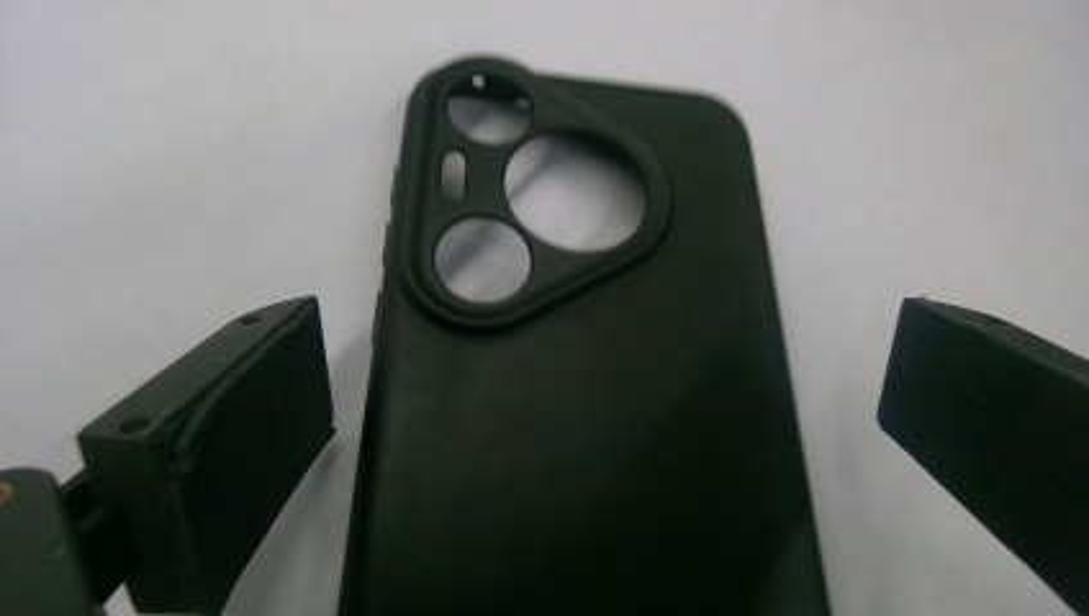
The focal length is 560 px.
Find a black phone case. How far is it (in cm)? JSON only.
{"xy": [579, 481], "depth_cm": 9.1}
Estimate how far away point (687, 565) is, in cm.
8.8
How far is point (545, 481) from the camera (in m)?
0.090
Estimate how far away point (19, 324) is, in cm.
9.9
